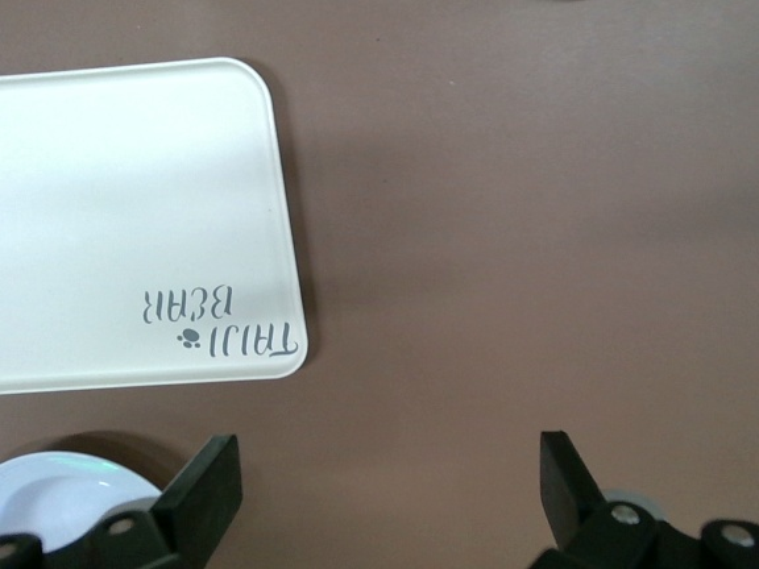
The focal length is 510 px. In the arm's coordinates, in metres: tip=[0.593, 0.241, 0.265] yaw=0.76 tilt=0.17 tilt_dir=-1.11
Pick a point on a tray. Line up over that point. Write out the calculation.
Tray: pixel (148, 260)
Where the gripper would land: (424, 237)
Gap right in the image: about -0.235 m
Gap up in the image: about -0.019 m
Image right, in the arm's axes = (cos(yaw), sin(yaw)) = (cos(0.76), sin(0.76)) = (0.725, 0.689)
Image up, in the arm's axes = (-sin(yaw), cos(yaw)) = (-0.689, 0.725)
Move = gap right * image right + gap up * image up = -0.235 * (0.725, 0.689) + (-0.019) * (-0.689, 0.725) = (-0.157, -0.176) m
Target = tip + move = (0.593, 0.241) + (-0.157, -0.176) = (0.436, 0.065) m
Length of the move = sqrt((-0.157)^2 + (-0.176)^2) = 0.236 m
Already lined up (within 0.02 m)? 0.236 >= 0.02, so no
